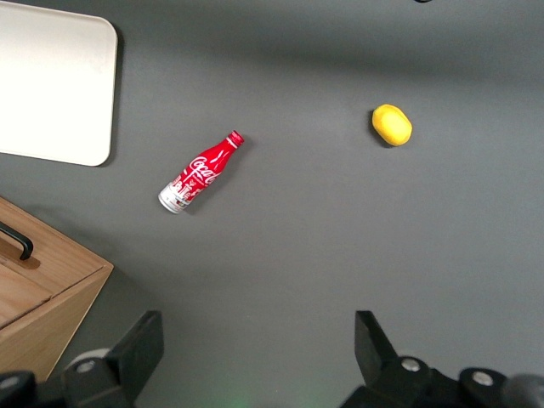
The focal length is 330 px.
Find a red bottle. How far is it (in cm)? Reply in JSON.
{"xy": [202, 170], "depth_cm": 58.0}
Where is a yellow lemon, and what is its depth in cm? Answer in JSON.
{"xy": [392, 123], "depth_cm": 58.1}
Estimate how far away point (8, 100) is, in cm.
60.9
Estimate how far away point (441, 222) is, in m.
0.652
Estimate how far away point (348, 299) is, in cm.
67.9
